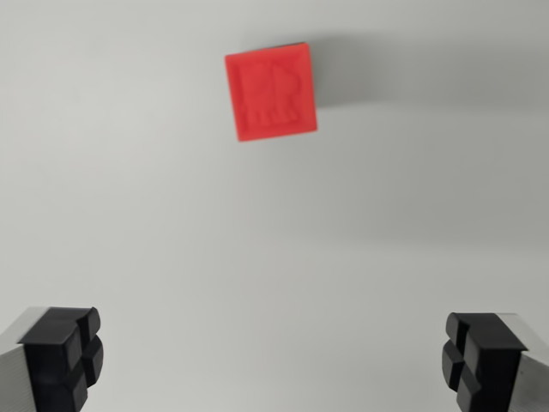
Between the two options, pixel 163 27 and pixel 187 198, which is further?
pixel 187 198

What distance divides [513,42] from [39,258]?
18.81 inches

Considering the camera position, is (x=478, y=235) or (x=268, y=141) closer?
(x=268, y=141)

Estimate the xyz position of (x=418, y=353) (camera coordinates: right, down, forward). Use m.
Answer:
(0.146, 0.156, 0.466)

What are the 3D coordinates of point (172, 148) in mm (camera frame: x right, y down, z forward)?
(-99, -54, 397)

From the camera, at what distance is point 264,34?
0.37m

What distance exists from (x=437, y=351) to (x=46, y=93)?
456 mm

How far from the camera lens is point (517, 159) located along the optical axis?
0.40 m

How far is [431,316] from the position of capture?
45.2 centimetres

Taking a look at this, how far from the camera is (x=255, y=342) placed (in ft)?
1.51

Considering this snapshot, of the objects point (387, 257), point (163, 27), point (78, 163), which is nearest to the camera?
point (163, 27)

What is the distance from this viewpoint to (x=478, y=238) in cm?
42.5

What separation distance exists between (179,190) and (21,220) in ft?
0.51

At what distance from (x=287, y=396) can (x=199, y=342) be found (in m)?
0.12

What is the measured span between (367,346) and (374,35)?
0.31 m

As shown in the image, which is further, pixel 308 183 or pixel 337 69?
pixel 308 183

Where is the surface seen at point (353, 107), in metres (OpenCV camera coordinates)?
(0.065, -0.089, 0.387)

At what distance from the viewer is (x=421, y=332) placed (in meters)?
0.46

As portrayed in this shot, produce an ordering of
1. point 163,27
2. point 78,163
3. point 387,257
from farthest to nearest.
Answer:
point 387,257 > point 78,163 > point 163,27

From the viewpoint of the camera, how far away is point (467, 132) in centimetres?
39.4

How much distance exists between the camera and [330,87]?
38.2 centimetres

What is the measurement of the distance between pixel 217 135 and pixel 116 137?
91 millimetres

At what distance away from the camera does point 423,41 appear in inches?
14.58
